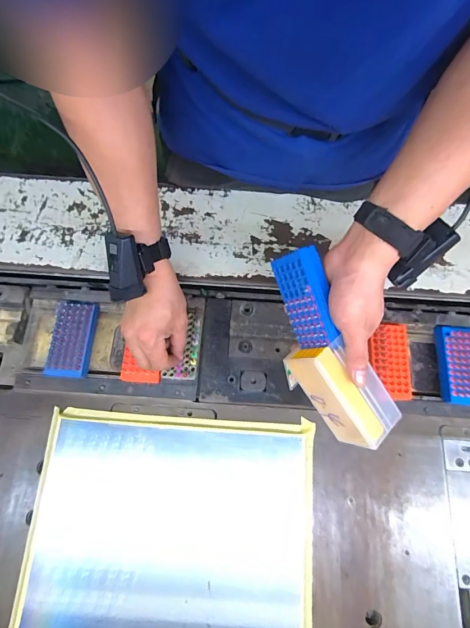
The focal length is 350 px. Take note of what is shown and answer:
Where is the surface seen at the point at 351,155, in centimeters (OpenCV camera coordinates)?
(13.4, -18.2, 40.4)

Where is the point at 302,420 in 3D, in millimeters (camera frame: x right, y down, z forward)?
(97, 154, 506)

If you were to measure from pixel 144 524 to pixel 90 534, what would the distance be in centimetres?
6.9

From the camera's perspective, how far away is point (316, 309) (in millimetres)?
370

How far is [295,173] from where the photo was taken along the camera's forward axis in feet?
1.37

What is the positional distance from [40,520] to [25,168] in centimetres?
165.8

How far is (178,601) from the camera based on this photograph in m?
0.43

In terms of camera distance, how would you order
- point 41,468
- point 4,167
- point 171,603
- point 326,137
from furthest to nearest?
point 4,167 > point 41,468 > point 171,603 > point 326,137

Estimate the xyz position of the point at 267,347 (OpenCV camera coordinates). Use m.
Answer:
(0.050, 0.051, 0.534)

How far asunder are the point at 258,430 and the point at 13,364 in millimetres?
394

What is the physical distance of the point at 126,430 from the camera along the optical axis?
487mm

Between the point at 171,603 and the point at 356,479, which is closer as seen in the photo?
the point at 171,603

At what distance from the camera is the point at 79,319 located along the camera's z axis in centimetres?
51.4

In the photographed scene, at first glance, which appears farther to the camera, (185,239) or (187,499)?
(185,239)

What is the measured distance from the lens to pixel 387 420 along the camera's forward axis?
385 mm

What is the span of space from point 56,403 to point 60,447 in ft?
0.20

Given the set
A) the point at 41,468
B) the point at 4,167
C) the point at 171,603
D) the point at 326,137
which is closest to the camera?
the point at 326,137

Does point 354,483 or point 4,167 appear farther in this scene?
point 4,167

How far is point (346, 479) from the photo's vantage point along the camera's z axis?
0.48m

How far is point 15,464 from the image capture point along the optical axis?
1.553ft

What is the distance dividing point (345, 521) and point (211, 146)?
514 millimetres

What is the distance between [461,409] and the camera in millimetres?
511

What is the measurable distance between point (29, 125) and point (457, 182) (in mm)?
1872
